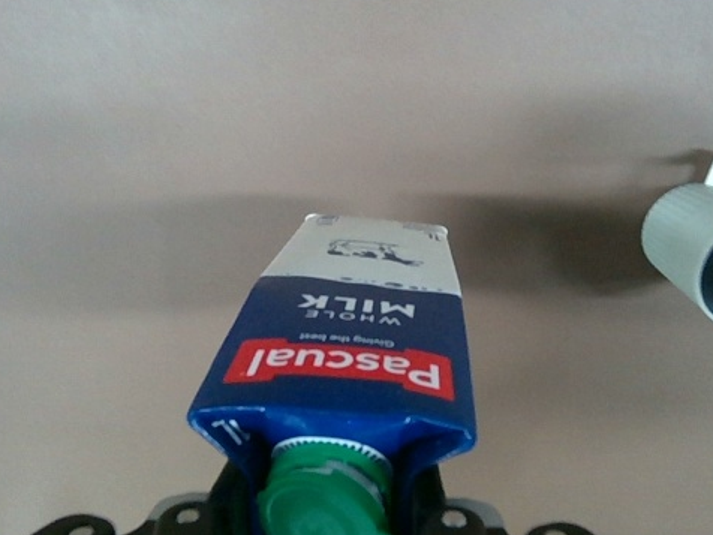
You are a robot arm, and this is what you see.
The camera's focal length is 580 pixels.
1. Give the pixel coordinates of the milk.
(346, 364)
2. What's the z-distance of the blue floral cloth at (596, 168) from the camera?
No blue floral cloth in this image
